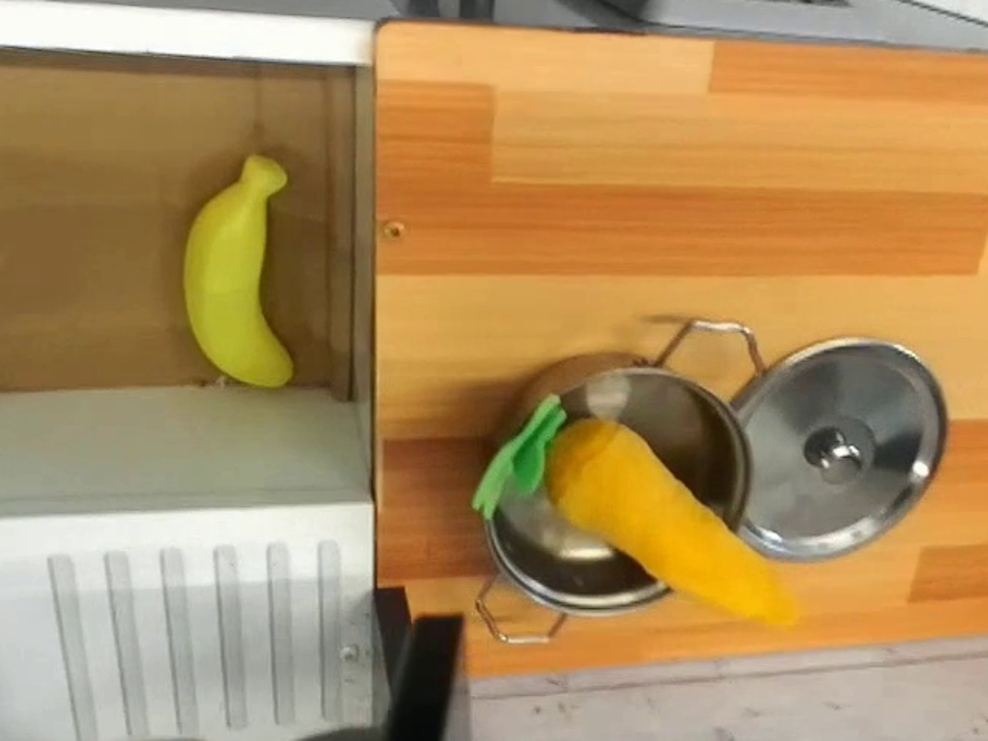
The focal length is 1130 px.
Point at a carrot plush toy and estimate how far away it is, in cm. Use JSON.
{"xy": [671, 528], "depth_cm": 41.2}
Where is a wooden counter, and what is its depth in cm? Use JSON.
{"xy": [679, 231], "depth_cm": 40.0}
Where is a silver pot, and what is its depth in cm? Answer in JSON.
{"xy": [554, 556], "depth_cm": 43.5}
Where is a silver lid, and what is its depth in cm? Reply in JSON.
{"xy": [838, 447], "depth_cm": 45.5}
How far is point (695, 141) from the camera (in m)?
0.384
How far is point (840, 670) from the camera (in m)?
0.482
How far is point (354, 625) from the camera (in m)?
0.442
